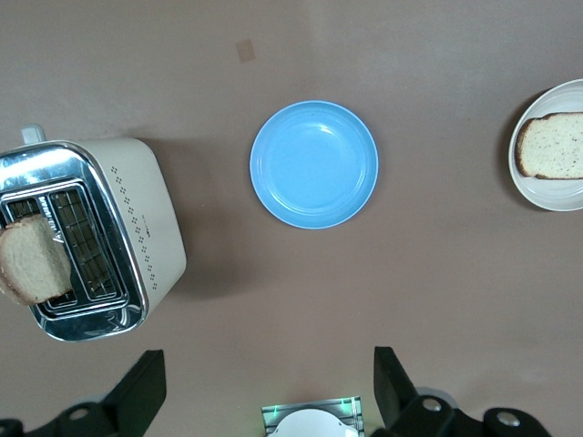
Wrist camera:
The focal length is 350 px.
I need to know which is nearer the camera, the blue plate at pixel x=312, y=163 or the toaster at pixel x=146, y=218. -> The toaster.
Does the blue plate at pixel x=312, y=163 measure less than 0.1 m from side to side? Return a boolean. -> False
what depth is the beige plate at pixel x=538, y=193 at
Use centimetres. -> Approximately 56.4 cm.
